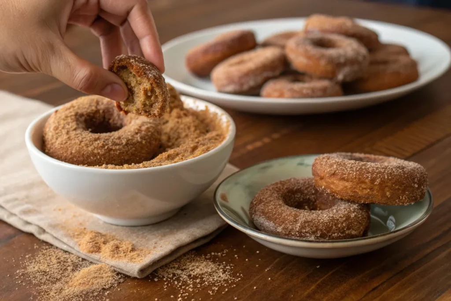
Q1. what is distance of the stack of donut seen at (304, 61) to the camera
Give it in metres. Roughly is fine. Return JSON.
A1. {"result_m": 0.78}

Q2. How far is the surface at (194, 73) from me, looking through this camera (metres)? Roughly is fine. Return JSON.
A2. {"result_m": 0.87}

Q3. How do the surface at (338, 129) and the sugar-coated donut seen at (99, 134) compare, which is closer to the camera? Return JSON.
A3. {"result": "sugar-coated donut seen at (99, 134)"}

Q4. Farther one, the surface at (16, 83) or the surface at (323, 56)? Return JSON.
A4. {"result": "surface at (16, 83)"}

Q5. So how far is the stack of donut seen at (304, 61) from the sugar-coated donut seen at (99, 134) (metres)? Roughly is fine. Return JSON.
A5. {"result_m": 0.27}

